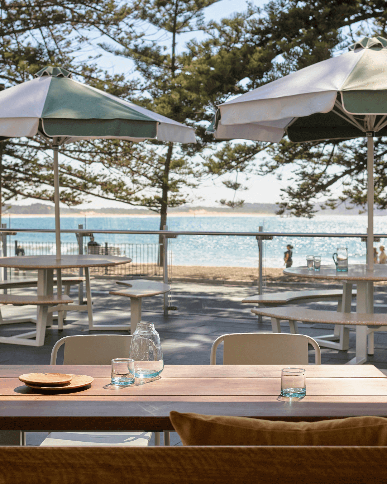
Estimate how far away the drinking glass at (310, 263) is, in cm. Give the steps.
Edges: (309, 255), (310, 270)
Actual size ~ 11.9 cm
Apparent size = sqrt((310 - 309)**2 + (270 - 255)**2) = 15 px
Focal length ~ 530 px
Distance = focal length * actual size / apparent size = 530 * 11.9 / 15 = 420.5 cm
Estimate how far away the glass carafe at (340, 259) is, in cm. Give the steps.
Edges: (340, 247), (340, 271)
Actual size ~ 18.5 cm
Apparent size = 271 - 247 = 24 px
Distance = focal length * actual size / apparent size = 530 * 18.5 / 24 = 408.5 cm
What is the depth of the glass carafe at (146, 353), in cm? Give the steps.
Edges: (140, 322), (150, 377)
Actual size ~ 17.3 cm
Apparent size = sqrt((150 - 140)**2 + (377 - 322)**2) = 56 px
Distance = focal length * actual size / apparent size = 530 * 17.3 / 56 = 163.7 cm
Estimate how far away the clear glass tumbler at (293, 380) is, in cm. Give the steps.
Edges: (293, 367), (293, 397)
Actual size ~ 8.2 cm
Apparent size = 397 - 367 = 30 px
Distance = focal length * actual size / apparent size = 530 * 8.2 / 30 = 144.9 cm
